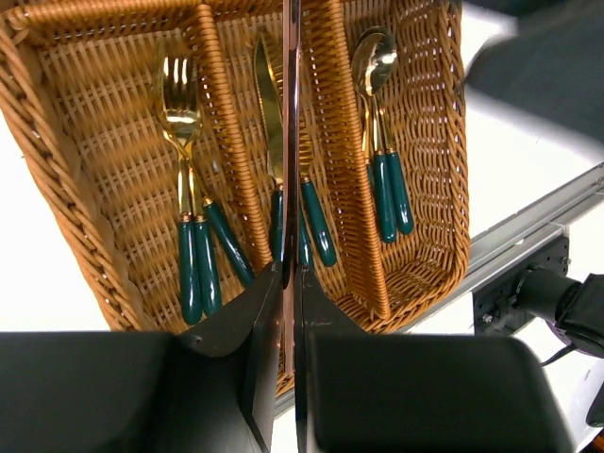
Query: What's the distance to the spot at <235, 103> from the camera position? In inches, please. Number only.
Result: 10.5
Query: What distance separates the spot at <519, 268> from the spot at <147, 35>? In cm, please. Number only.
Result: 49.8
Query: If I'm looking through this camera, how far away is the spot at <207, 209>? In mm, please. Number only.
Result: 267
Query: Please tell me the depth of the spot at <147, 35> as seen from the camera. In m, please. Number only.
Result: 0.229
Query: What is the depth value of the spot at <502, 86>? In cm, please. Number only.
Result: 7.5
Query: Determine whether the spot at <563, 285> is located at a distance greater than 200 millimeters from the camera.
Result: Yes.
